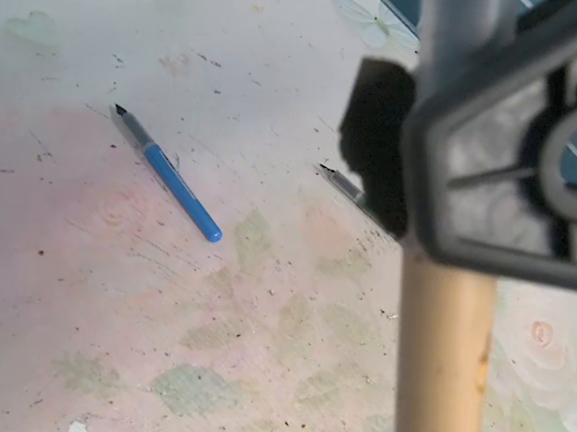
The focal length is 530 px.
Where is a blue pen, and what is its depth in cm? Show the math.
Location: (155, 155)
Edge pixels: (118, 104), (217, 241)
Apparent size = √((217 - 118)² + (241 - 104)²) = 169 px
True size ≈ 12.4 cm
Distance from the camera = focal length × true size / apparent size = 530 × 12.4 / 169 = 38.9 cm
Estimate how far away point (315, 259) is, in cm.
41.5
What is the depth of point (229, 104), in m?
0.451
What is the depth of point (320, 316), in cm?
39.2
